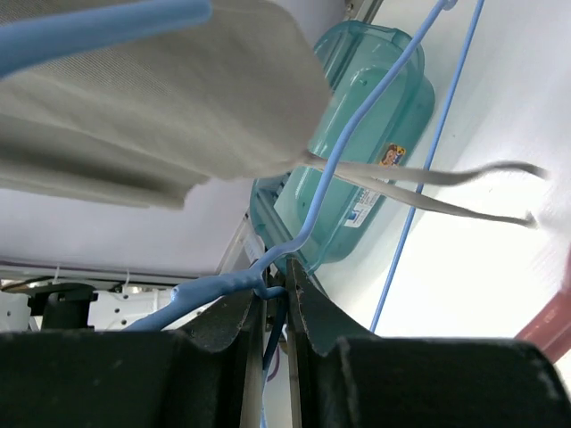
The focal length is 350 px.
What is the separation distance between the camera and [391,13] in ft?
1.800

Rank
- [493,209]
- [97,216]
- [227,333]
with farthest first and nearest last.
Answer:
1. [97,216]
2. [493,209]
3. [227,333]

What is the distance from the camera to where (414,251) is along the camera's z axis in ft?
1.461

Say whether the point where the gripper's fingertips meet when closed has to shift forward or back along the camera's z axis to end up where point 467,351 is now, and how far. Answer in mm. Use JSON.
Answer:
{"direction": "back", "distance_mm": 117}

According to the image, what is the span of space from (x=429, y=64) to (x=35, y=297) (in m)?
0.629

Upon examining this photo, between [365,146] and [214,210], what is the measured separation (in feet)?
1.274

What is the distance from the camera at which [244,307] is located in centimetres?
9.0

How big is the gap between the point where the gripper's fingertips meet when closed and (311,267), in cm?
33.6

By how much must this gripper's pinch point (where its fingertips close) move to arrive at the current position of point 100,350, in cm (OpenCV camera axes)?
(-1.3, -0.8, -11.7)

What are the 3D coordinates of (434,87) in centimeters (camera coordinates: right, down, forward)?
(19.7, -17.2, 46.1)

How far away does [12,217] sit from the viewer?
0.632 metres

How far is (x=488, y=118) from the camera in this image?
15.55 inches

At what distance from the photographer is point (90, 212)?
68.2cm

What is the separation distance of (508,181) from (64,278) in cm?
79.8

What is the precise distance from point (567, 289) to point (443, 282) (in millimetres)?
119

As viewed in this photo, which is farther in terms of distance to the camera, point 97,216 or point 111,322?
point 97,216

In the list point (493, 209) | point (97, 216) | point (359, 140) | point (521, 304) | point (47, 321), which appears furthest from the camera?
point (97, 216)

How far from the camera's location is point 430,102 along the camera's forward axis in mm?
439

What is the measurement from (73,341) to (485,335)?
0.413 meters

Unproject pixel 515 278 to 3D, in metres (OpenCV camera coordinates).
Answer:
(0.229, 0.061, 0.345)

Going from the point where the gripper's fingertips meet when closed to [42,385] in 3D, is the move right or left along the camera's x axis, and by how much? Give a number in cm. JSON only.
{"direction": "left", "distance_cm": 1.8}

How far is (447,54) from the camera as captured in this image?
17.83 inches

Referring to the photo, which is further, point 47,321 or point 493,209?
point 47,321

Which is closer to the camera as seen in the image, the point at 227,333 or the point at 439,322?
the point at 227,333

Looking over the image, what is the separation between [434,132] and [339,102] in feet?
0.690

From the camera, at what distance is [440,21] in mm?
471

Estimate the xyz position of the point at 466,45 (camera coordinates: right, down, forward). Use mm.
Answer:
(223, -213, 427)
